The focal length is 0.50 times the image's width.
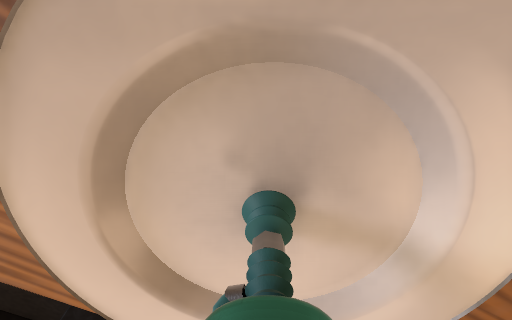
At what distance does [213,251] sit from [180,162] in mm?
53

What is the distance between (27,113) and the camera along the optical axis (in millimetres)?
90

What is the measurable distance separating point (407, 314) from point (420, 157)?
8.8 cm

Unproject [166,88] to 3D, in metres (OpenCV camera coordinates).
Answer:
(-0.032, -0.025, 0.093)

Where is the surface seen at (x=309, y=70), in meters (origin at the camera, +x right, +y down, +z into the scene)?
(0.018, -0.031, 0.091)

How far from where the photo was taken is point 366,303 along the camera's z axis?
0.140 metres

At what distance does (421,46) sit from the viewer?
7.7cm

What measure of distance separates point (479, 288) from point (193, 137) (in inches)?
5.82

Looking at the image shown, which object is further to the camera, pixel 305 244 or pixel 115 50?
pixel 305 244

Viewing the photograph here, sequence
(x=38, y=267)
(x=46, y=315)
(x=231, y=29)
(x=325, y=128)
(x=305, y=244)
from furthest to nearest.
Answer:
(x=46, y=315), (x=38, y=267), (x=305, y=244), (x=325, y=128), (x=231, y=29)

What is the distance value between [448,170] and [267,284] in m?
0.080

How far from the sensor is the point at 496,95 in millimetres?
82

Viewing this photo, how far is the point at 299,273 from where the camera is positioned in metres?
0.142

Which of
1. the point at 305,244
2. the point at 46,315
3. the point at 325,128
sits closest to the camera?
the point at 325,128

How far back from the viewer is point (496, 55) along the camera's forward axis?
0.076 m

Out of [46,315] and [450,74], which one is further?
[46,315]

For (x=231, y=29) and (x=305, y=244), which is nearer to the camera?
(x=231, y=29)

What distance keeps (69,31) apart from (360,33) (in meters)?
0.085

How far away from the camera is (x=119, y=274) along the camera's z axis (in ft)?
0.432

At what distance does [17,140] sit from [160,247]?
76mm

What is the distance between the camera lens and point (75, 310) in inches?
68.36

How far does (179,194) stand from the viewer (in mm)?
119

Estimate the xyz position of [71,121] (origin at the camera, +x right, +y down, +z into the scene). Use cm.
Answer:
(-6.4, -1.3, 9.2)
